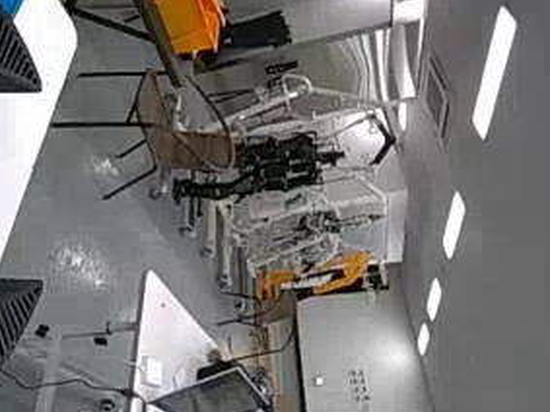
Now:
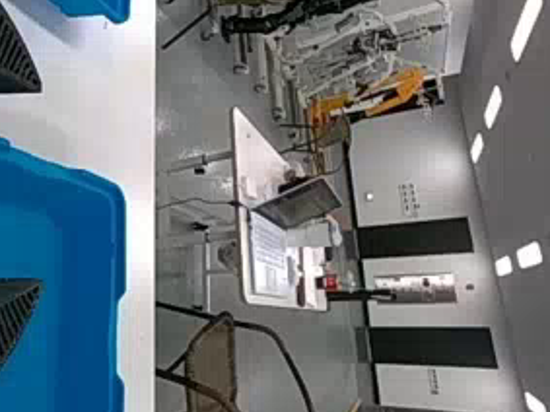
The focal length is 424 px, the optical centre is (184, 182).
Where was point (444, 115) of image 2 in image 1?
[389, 301]
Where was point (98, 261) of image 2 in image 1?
out of view
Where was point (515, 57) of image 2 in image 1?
[448, 255]
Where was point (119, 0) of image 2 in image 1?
out of view
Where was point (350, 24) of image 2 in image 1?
[299, 203]
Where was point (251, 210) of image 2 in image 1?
[149, 403]
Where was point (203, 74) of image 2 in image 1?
[146, 231]
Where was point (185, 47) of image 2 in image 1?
[130, 201]
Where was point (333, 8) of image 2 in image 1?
[280, 186]
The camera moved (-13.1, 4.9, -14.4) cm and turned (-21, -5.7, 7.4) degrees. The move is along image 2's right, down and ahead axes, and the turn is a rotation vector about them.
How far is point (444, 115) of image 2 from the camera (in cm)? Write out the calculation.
In image 1: (389, 301)
Lens distortion: small
With the camera's turn undone = (389, 301) rotated by (21, 5.7, -7.4) degrees = (443, 114)
Disparity in x = 443 - 444 = -1 px, too small to triangulate
Depth ≈ 684.9 cm
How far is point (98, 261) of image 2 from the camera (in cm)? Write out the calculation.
In image 1: out of view, so can't triangulate
Depth ≈ 45.1 cm
